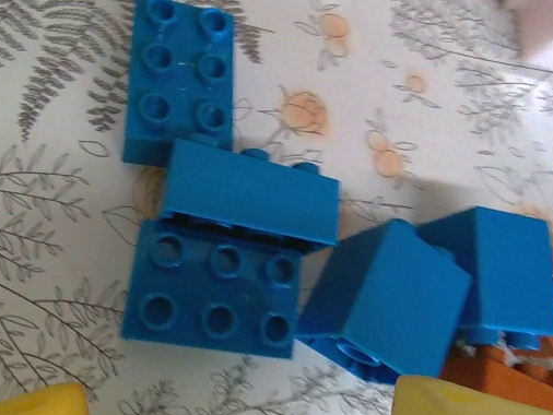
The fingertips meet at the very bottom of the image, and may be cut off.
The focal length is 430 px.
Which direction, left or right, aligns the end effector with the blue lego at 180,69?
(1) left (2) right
1
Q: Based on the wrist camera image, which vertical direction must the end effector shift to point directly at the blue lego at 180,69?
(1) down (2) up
2
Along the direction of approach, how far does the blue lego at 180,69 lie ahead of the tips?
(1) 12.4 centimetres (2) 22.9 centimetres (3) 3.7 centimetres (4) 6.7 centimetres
4
